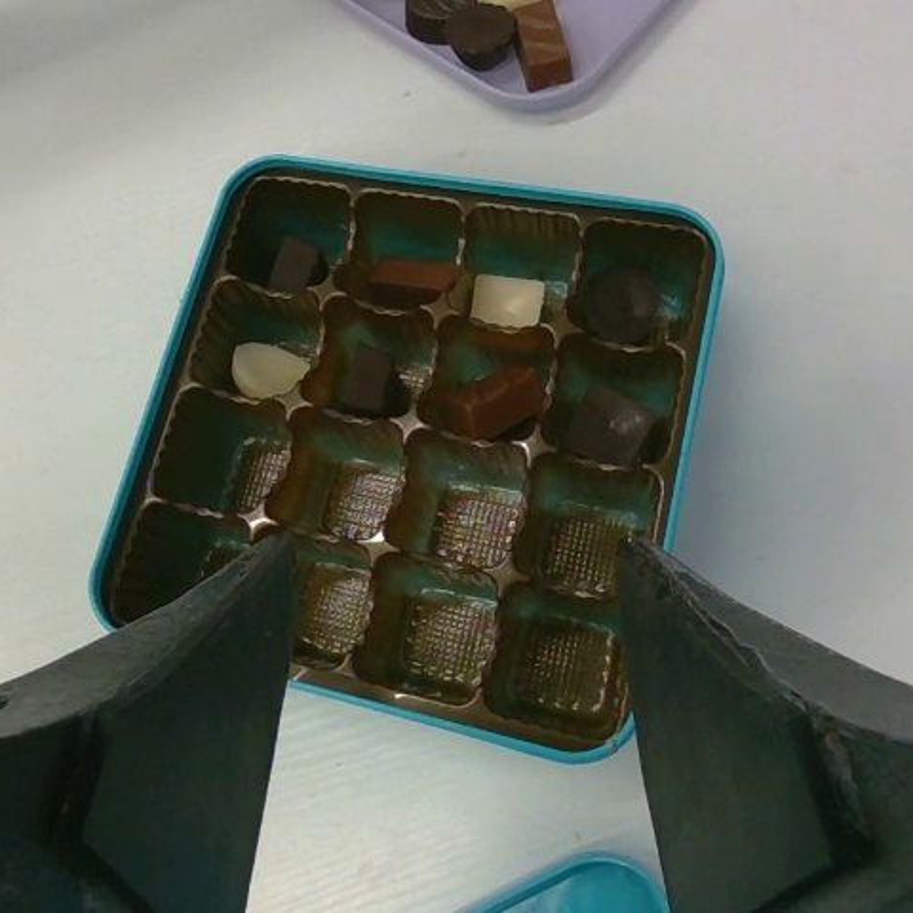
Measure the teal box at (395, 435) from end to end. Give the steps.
Actual size: about 18.3 cm
Opposite edges: (155, 385), (680, 496)
Size in pixels = sqrt((680 - 155)^2 + (496 - 385)^2) = 537 px
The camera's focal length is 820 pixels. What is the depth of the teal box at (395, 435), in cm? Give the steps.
Distance from the camera = focal length * actual size / size in pixels = 820 * 18.3 / 537 = 27.9 cm
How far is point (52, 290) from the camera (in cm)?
37.3
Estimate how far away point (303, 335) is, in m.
0.320
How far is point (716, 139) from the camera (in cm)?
34.5
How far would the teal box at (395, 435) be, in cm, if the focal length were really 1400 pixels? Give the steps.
Distance from the camera = focal length * actual size / size in pixels = 1400 * 18.3 / 537 = 47.7 cm
